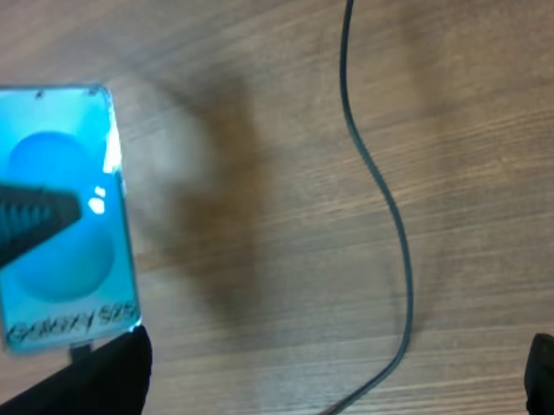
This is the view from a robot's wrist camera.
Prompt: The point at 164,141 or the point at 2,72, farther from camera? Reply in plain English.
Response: The point at 2,72, by depth.

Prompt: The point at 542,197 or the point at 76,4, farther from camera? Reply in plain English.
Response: The point at 76,4, by depth.

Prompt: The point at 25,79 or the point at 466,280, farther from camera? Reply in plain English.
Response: The point at 25,79, by depth.

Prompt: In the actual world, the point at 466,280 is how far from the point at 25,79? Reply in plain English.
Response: It comes to 15.8 in.

